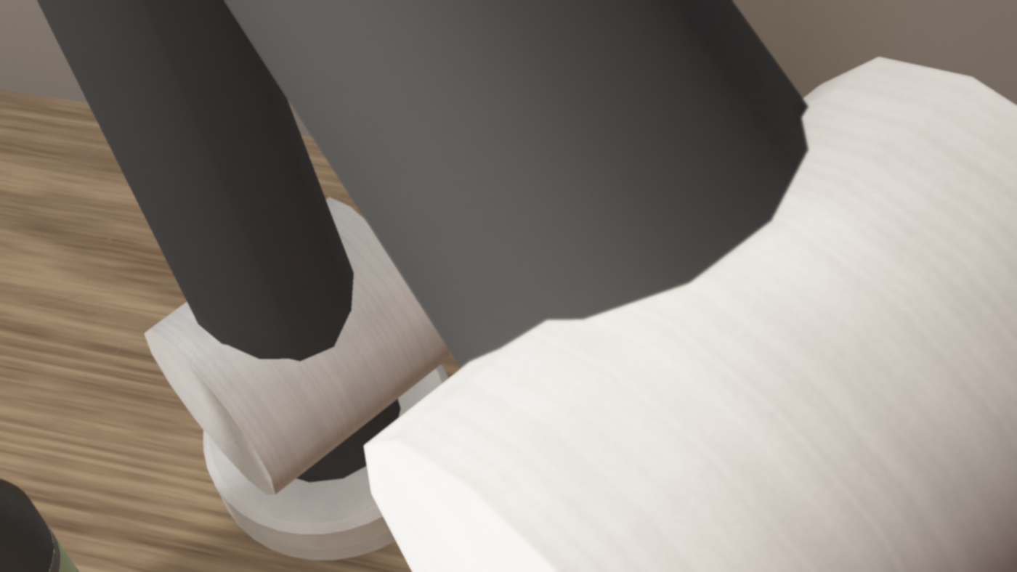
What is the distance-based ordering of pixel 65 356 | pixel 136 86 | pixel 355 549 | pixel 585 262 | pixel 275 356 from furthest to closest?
1. pixel 65 356
2. pixel 355 549
3. pixel 275 356
4. pixel 136 86
5. pixel 585 262

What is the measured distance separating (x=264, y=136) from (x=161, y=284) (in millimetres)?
324

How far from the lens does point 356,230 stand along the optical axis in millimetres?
896

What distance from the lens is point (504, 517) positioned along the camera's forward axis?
0.27m

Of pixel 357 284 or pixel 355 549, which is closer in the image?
pixel 357 284

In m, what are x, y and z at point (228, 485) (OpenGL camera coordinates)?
(-0.140, -0.100, -0.958)

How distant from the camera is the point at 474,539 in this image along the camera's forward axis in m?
0.29

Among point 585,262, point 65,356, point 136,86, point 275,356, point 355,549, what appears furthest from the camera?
point 65,356

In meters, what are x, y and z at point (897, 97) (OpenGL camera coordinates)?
(0.064, 0.031, -0.314)

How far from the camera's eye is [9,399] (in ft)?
3.45

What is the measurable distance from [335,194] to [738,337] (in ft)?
2.74

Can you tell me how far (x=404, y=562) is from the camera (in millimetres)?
959

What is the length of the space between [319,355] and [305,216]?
80 mm

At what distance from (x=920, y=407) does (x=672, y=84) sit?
2.59 inches

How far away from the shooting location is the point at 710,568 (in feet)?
0.88

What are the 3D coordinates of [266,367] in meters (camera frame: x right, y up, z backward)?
(-0.109, -0.037, -0.867)

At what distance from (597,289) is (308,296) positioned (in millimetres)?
558

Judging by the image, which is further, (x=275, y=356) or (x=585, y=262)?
(x=275, y=356)

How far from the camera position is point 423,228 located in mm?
317

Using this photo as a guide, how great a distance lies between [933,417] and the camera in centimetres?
28.1

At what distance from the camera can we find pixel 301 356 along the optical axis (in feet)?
2.85

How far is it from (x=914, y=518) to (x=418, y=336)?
24.83 inches
